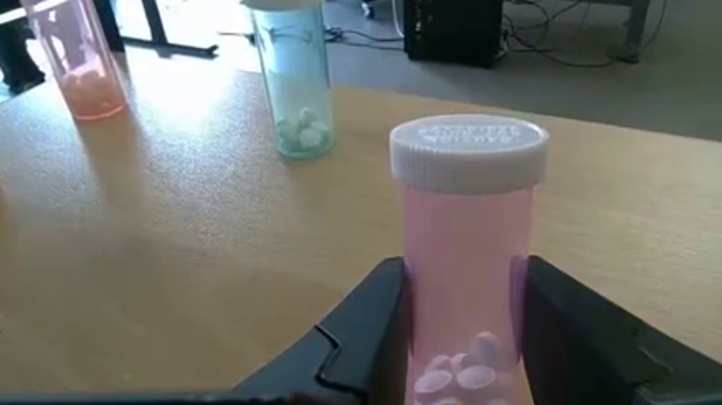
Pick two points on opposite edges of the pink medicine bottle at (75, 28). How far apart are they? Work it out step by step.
Physical size ≈ 2.3 cm
Edges: (42, 45), (97, 18)
Size in pixels = sqrt((97 - 42)^2 + (45 - 18)^2) = 61 px
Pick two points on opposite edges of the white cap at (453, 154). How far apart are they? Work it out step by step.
Physical size ≈ 2.5 cm
Edges: (390, 154), (546, 154)
Size in pixels = 546 - 390 = 156 px
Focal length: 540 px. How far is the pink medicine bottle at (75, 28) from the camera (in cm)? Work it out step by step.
Distance from the camera = focal length * physical size / size in pixels = 540 * 2.3 / 61 = 20.4 cm
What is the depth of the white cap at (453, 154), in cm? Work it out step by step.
Distance from the camera = focal length * physical size / size in pixels = 540 * 2.5 / 156 = 8.7 cm
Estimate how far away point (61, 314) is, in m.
0.14
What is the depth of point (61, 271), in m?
0.15
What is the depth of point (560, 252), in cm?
16.0
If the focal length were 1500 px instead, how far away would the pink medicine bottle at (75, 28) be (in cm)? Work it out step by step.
Distance from the camera = focal length * physical size / size in pixels = 1500 * 2.3 / 61 = 56.6 cm
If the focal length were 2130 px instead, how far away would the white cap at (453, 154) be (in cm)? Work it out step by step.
Distance from the camera = focal length * physical size / size in pixels = 2130 * 2.5 / 156 = 34.1 cm
